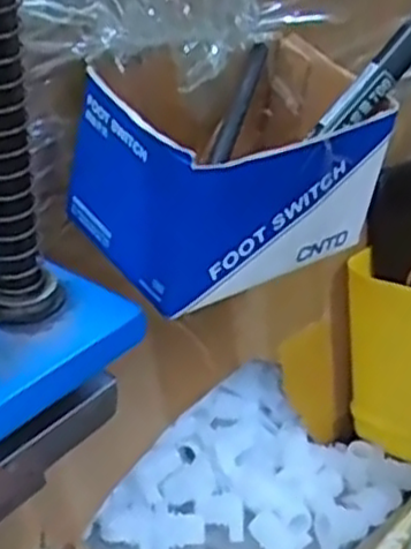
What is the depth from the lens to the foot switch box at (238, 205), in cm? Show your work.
Edge pixels: (68, 184), (376, 184)
Real size across the line of sight ~ 13.7 cm
Size in the image = 376 - 68 = 308 px
Focal length ~ 810 px
Depth = focal length * real size / size in the image = 810 * 13.7 / 308 = 36.0 cm
